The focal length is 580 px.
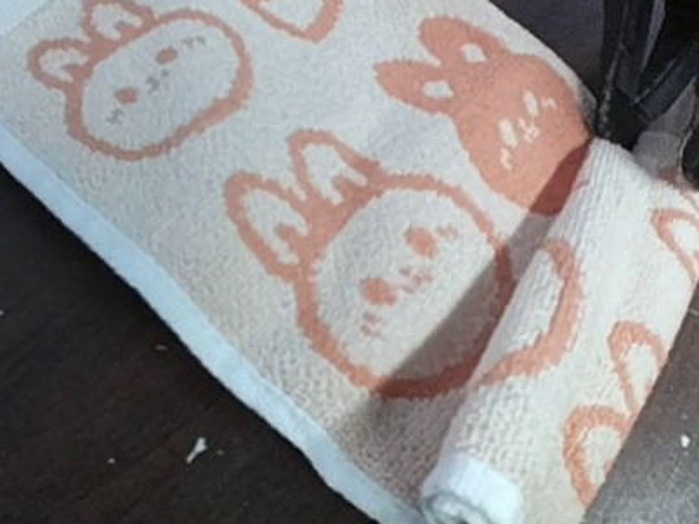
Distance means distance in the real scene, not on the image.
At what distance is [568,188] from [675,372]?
0.182 feet

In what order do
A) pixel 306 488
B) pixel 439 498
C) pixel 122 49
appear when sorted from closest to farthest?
pixel 439 498, pixel 306 488, pixel 122 49

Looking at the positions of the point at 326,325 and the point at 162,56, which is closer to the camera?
the point at 326,325

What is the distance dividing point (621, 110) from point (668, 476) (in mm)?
95

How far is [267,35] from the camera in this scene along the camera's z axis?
0.142 metres

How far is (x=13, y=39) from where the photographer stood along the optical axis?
132 millimetres

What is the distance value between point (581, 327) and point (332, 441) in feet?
0.172

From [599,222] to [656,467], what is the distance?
0.060m

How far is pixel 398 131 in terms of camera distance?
13.5 cm

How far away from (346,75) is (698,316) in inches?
4.54

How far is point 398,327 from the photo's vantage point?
4.51 inches

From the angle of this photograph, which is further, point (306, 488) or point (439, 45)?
point (439, 45)

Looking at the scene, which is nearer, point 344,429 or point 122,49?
point 344,429

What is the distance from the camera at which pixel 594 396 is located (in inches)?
4.02

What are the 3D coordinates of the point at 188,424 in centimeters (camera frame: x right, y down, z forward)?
(-3.2, 3.3, 11.1)

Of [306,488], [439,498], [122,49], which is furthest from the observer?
[122,49]

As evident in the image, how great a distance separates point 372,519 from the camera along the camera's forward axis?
10.8 cm

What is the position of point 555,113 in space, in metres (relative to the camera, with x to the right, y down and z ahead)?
(0.055, -0.039, 0.145)

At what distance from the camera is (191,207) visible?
117 millimetres

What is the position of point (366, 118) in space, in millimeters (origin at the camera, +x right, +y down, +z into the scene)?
(4, -34, 135)

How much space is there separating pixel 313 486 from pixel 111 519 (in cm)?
4.1

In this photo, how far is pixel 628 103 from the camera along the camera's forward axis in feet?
0.479

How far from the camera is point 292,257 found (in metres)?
0.118
